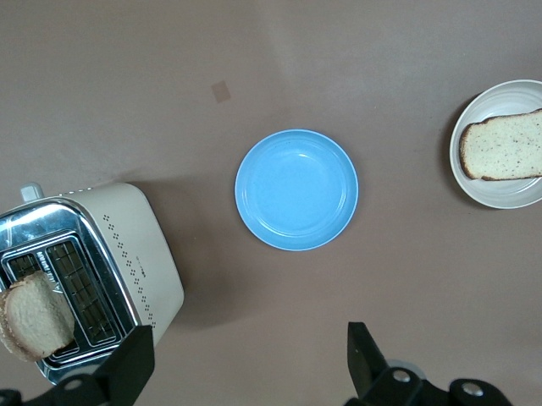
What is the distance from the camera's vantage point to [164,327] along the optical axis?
48.6 centimetres

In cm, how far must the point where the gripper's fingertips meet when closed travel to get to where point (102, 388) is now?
7.3

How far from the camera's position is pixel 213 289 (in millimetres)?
590

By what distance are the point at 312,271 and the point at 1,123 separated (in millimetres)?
586

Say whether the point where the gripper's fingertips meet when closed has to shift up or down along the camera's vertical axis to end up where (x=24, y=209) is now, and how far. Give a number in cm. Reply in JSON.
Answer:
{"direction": "up", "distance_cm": 5.9}

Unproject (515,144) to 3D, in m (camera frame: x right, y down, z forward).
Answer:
(0.379, -0.098, 0.510)

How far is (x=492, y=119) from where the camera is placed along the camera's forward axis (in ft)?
1.671

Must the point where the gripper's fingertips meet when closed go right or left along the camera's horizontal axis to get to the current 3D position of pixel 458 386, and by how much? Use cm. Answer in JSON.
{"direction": "right", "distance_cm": 6.6}

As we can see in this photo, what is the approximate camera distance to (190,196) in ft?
1.840

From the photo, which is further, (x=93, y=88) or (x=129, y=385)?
(x=93, y=88)

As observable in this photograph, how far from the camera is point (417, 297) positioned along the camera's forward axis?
1.903 ft

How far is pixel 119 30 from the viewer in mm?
517

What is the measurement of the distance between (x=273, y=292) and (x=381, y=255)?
201mm

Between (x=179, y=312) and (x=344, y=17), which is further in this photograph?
(x=179, y=312)

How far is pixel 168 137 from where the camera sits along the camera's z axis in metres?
0.544

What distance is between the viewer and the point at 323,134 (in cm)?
51.0

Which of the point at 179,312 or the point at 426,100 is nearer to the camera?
the point at 426,100

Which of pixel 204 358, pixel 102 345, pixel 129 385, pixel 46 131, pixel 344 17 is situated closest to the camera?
pixel 129 385

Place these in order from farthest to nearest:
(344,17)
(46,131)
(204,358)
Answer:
(204,358)
(46,131)
(344,17)

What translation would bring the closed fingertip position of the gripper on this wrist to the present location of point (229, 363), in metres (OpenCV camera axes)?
(-0.074, 0.234, 0.452)

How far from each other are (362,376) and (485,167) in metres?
0.514

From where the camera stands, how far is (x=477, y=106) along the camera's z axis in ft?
1.679

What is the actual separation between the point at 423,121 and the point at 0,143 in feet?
2.328

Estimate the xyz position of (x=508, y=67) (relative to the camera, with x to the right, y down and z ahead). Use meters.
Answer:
(0.367, -0.218, 0.508)

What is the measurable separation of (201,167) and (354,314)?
0.373 meters

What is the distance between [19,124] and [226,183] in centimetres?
36.3

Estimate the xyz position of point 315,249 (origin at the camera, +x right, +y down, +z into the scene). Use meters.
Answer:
(0.072, 0.075, 0.571)
